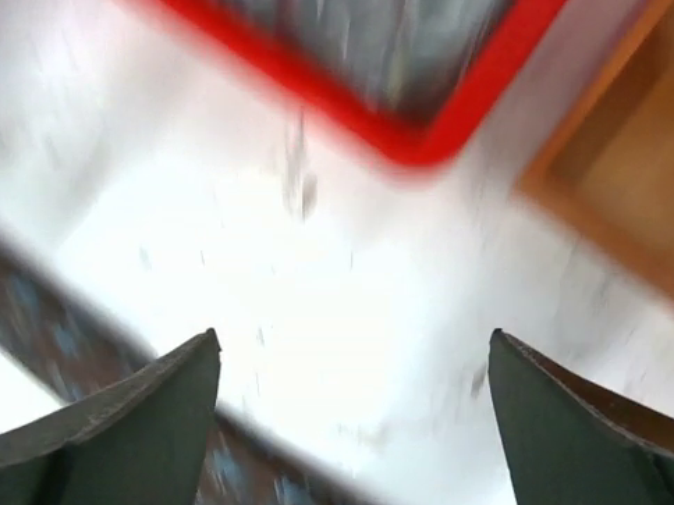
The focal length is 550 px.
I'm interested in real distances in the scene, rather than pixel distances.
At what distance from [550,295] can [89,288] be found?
9.63 inches

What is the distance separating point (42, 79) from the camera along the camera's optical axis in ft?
1.020

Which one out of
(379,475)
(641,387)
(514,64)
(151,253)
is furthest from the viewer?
(151,253)

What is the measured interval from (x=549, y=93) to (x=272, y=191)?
144mm

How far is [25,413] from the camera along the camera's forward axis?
315 mm

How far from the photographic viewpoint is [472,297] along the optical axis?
26.4 centimetres

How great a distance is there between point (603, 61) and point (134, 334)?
27.5cm

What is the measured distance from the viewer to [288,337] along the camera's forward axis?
0.927ft

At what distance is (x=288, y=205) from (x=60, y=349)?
155 millimetres

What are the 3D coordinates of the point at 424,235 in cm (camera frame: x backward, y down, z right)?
(-26.8, -0.8, 4.3)

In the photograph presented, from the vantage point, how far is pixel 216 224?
290mm

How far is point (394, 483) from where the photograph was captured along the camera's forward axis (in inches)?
10.68

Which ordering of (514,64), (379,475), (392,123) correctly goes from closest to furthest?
(514,64) → (392,123) → (379,475)

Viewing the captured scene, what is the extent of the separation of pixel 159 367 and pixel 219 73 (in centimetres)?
20.9

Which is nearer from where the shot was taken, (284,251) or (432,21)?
(432,21)

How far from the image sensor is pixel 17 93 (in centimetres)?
31.4

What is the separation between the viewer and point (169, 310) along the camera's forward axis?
296mm

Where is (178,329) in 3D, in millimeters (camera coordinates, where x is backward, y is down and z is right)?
(-295, 41, -85)

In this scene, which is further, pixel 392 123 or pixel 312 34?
pixel 312 34

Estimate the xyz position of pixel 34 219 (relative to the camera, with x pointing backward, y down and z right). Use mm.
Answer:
(-313, -19, -170)

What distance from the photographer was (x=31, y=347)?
313 millimetres

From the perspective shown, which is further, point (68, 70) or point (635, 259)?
point (68, 70)

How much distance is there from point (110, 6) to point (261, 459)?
0.842 ft
